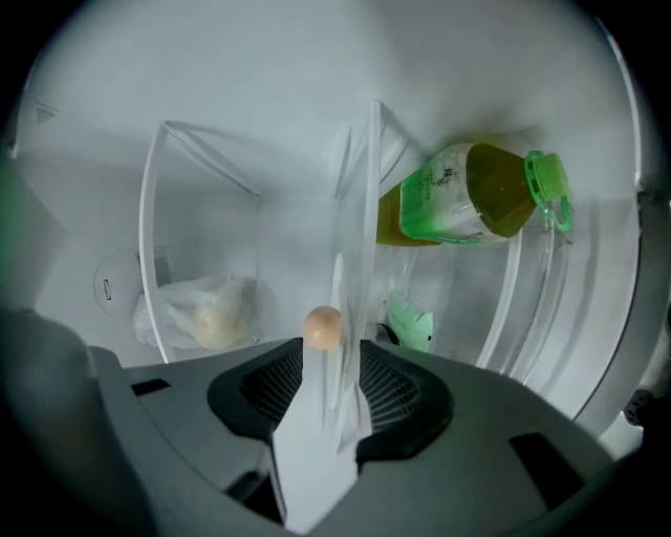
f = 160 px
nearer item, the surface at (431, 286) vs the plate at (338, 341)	the plate at (338, 341)
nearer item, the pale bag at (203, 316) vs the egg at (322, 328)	the egg
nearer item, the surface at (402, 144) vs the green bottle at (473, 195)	the green bottle at (473, 195)
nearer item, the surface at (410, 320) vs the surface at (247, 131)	the surface at (247, 131)
